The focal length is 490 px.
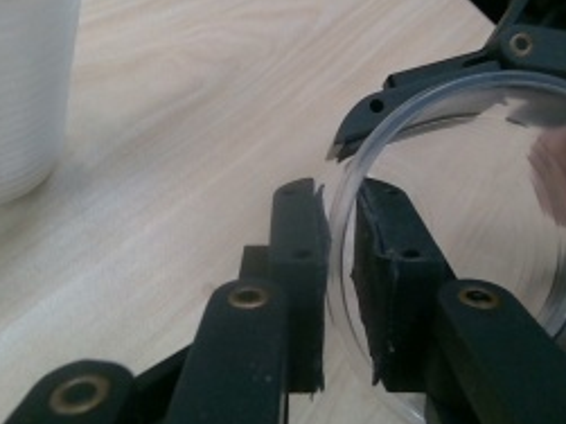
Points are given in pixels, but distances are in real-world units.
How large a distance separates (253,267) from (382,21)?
331mm

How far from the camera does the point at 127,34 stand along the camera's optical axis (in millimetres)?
252

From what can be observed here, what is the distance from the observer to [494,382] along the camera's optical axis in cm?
5.6

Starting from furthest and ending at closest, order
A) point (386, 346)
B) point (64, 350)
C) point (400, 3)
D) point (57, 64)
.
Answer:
1. point (400, 3)
2. point (64, 350)
3. point (57, 64)
4. point (386, 346)

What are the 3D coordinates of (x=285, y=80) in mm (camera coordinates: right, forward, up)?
(1, 289, 79)

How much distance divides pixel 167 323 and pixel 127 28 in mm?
157

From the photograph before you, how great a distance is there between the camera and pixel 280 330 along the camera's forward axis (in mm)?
67

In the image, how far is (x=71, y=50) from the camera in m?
0.156

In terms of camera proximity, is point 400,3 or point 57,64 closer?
point 57,64

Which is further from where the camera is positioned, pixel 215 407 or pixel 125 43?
pixel 125 43

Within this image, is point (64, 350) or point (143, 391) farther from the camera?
point (64, 350)

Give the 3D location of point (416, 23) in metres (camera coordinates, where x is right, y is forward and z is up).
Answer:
(0.108, 0.390, 0.154)

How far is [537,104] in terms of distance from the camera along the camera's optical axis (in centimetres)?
9.8

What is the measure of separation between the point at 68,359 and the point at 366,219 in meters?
0.132

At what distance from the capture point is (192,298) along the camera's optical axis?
0.670 feet

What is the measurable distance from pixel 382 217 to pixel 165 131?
168mm

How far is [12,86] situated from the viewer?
14.0cm

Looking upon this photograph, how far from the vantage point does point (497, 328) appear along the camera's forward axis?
6.5 cm

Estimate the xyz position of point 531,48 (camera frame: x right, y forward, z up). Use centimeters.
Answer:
(4.9, 9.4, 3.2)

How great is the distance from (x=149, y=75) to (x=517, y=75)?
19.9cm

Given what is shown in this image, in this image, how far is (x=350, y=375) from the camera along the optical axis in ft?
0.718

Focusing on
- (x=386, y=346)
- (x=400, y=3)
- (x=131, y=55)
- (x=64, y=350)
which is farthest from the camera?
(x=400, y=3)

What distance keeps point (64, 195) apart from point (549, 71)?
0.177m
